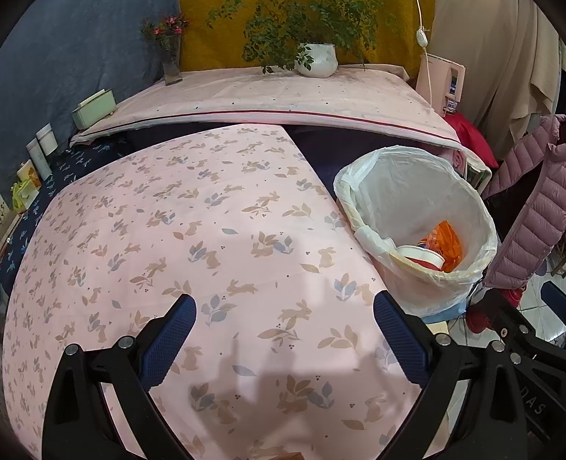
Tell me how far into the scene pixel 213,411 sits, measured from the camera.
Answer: Depth: 0.133 m.
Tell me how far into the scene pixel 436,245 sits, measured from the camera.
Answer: Depth: 0.331 m.
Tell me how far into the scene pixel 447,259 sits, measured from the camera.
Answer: Depth: 0.295 m.
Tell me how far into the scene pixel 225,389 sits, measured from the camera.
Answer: Depth: 0.147 m.
